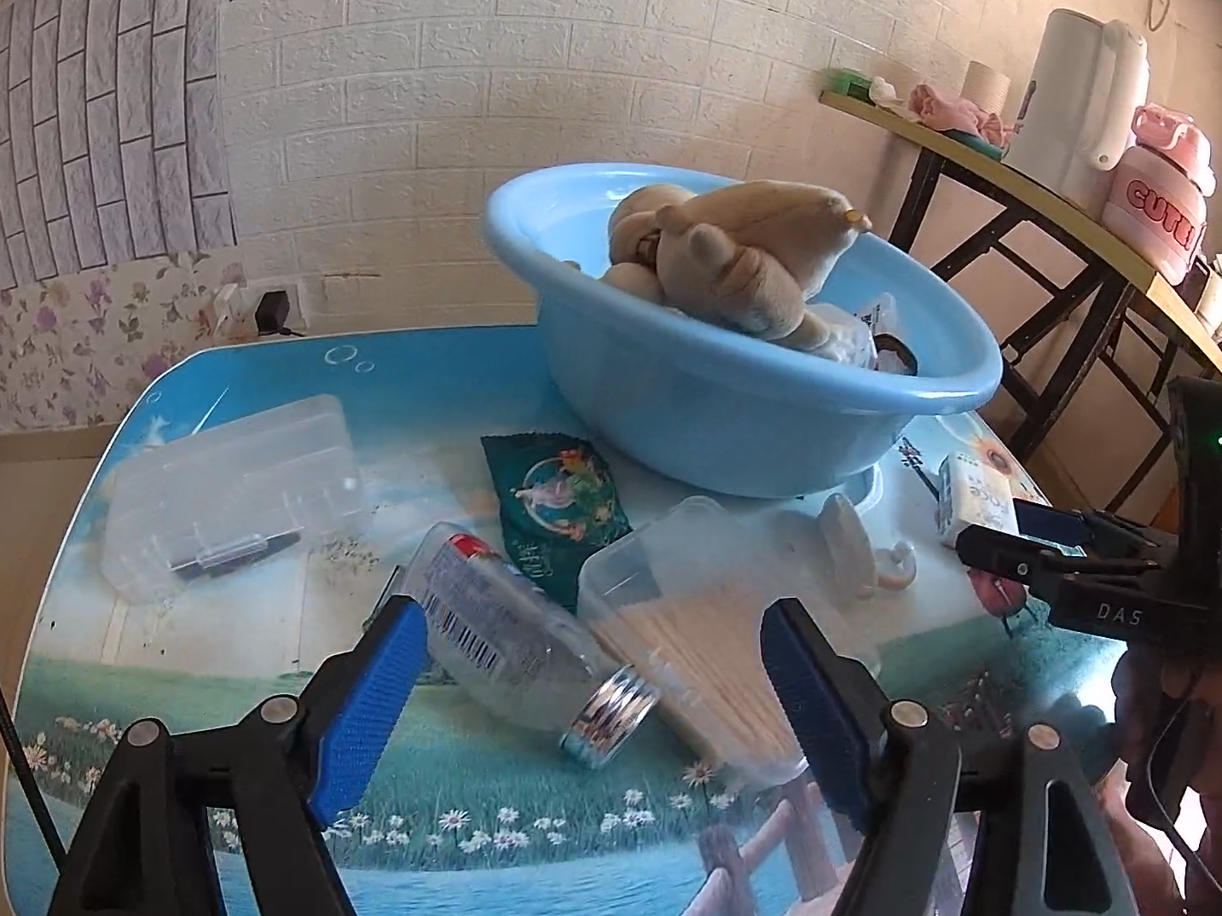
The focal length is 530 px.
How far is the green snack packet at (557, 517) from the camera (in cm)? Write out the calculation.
Actual span ≈ 4.6 cm
Edges: (502, 530), (619, 503)
Span in pixels = sqrt((619 - 502)^2 + (530 - 503)^2) = 120 px
Depth = focal length * actual span / span in pixels = 530 * 4.6 / 120 = 20.3 cm
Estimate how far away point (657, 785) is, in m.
0.14
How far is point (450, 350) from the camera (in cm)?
28.5
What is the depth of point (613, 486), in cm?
20.8
